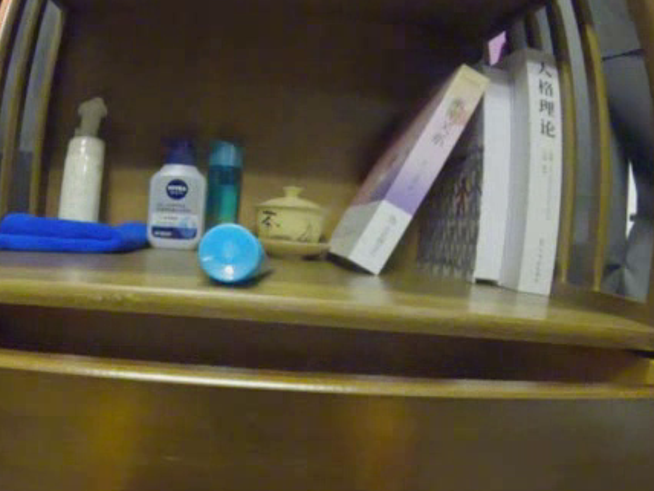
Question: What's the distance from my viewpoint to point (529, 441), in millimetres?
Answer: 137

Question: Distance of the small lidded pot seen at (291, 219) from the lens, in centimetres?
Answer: 48.4

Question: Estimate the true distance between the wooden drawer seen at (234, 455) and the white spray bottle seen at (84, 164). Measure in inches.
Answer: 18.3

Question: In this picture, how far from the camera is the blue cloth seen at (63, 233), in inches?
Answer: 15.3

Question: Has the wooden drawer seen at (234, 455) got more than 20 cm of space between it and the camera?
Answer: No.

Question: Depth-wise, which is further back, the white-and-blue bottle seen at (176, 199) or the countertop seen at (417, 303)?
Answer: white-and-blue bottle

